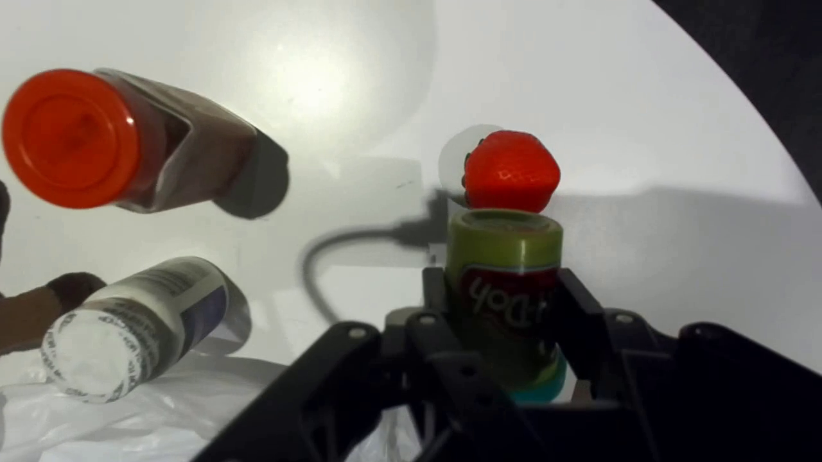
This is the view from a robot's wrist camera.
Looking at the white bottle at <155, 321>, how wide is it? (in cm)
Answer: 4.5 centimeters
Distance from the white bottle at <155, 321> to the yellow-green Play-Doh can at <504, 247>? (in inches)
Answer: 6.0 inches
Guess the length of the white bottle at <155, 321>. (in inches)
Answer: 3.6 inches
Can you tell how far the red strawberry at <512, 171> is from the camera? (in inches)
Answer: 8.3 inches
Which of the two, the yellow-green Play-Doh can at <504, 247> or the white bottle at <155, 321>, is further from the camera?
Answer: the white bottle
